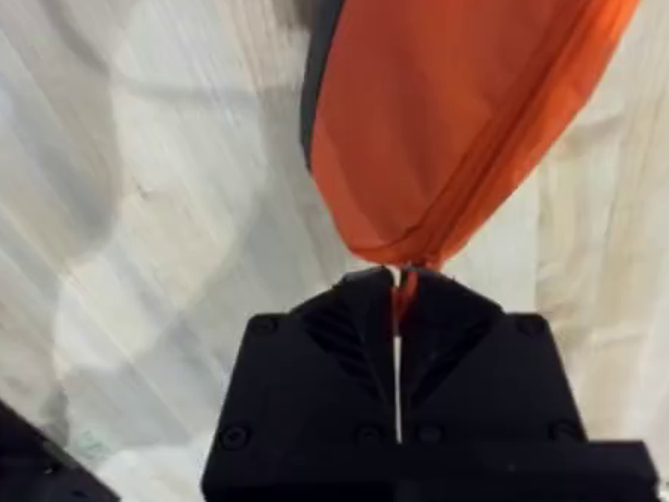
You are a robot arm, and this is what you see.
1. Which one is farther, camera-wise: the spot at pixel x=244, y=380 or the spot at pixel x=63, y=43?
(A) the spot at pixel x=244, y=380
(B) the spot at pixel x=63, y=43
(B) the spot at pixel x=63, y=43
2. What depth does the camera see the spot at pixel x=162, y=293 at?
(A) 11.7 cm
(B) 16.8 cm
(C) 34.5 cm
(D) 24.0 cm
(C) 34.5 cm
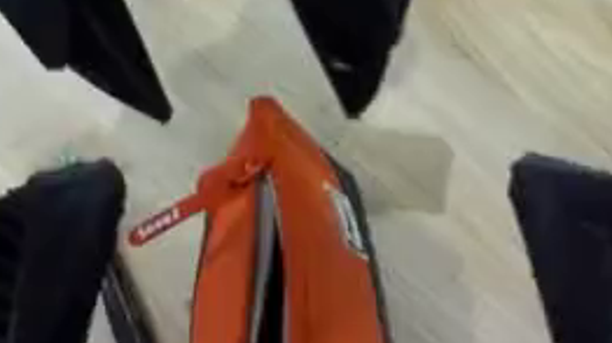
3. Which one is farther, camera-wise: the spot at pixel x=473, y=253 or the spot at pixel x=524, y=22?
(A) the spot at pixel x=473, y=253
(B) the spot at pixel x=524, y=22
(B) the spot at pixel x=524, y=22
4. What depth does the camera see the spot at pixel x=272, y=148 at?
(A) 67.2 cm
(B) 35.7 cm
(B) 35.7 cm
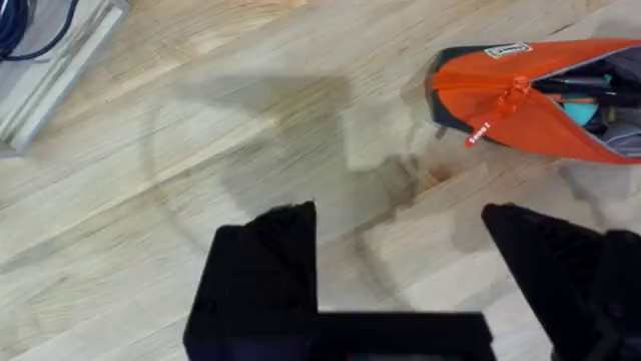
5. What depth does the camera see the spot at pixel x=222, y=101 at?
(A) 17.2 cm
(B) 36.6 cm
(B) 36.6 cm
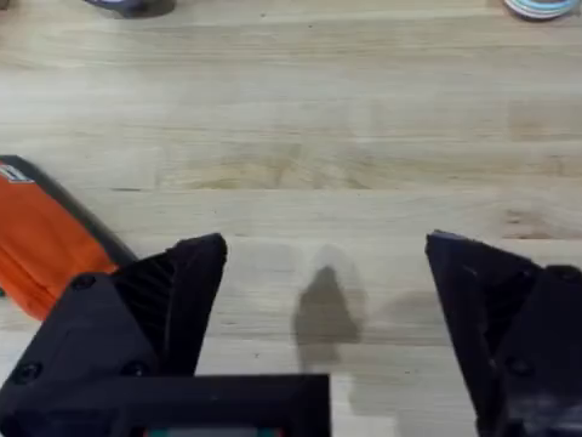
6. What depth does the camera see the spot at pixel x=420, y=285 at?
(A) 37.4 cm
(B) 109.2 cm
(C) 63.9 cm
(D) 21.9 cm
(A) 37.4 cm
